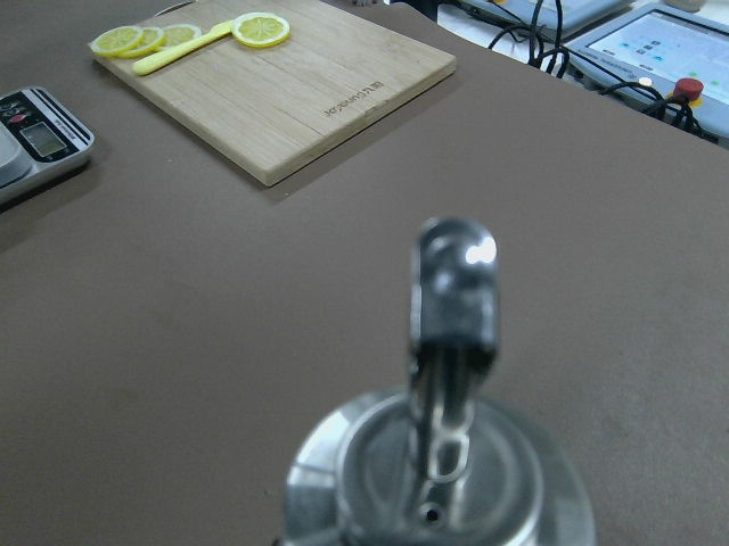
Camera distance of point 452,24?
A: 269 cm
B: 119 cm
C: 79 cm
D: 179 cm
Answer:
C
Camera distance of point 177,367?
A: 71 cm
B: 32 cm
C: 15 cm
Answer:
B
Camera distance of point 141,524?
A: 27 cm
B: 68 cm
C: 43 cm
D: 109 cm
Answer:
A
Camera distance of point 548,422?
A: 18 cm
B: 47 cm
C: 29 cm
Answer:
C
